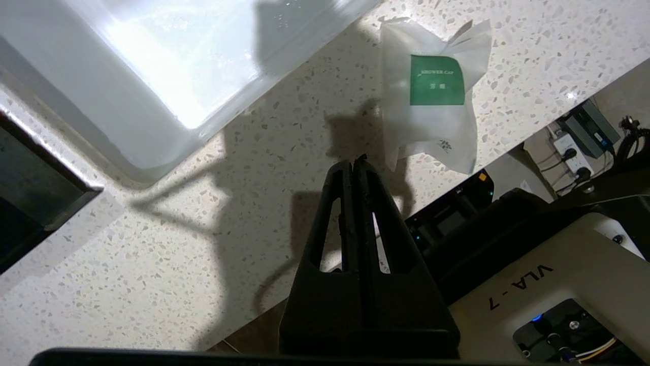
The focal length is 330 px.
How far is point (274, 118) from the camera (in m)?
0.206
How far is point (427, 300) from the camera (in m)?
0.078
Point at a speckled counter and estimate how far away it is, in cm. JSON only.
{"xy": [152, 254], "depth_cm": 23.6}
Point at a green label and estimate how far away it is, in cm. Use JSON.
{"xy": [437, 81], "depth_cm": 17.8}
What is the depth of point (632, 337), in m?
0.209
